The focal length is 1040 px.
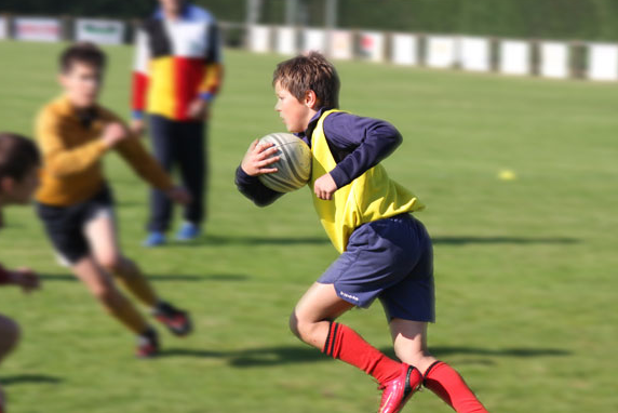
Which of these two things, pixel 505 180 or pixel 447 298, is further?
pixel 505 180

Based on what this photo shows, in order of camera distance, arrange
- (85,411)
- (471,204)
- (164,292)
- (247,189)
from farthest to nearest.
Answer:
(471,204) → (164,292) → (85,411) → (247,189)

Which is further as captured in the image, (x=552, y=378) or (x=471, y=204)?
(x=471, y=204)

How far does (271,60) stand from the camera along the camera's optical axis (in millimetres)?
44423

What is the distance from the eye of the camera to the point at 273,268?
9.24m

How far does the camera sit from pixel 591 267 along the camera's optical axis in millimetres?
9642

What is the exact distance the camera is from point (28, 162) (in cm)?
430

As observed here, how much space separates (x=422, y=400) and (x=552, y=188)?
879 cm

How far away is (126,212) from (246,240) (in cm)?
203

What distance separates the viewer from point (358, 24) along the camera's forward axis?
5740 cm

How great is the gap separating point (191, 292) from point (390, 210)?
3.96 metres

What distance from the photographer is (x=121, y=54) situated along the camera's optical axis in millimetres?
43724

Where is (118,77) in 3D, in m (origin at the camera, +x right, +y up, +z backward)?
(-5.67, 3.84, -30.90)

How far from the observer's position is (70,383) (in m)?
6.01

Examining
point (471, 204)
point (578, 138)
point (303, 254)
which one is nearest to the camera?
point (303, 254)

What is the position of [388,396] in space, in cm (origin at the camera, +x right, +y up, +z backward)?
(35, -84, -459)

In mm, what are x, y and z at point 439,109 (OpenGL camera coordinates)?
(3124, 2320, -24921)

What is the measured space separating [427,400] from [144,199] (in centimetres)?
752

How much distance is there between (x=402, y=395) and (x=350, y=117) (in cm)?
125

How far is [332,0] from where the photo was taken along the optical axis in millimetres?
50060

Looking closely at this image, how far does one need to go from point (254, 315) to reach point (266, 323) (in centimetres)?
25

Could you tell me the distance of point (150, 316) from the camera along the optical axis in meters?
7.71

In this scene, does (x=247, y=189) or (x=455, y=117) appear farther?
(x=455, y=117)
